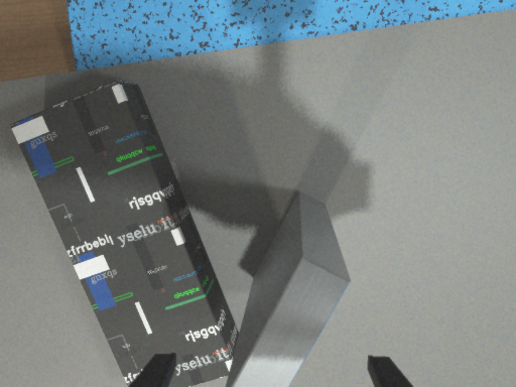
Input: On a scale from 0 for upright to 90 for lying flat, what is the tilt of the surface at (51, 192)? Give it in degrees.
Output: ~90 deg
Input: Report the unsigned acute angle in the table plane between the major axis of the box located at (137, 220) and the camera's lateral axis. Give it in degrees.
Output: ~69 deg
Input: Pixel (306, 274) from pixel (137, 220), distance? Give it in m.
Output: ~0.171 m
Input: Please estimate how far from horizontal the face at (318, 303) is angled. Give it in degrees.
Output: ~0 deg
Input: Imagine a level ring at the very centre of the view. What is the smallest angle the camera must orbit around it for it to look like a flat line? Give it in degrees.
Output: ~79 deg
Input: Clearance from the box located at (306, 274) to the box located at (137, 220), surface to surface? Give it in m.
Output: ~0.029 m
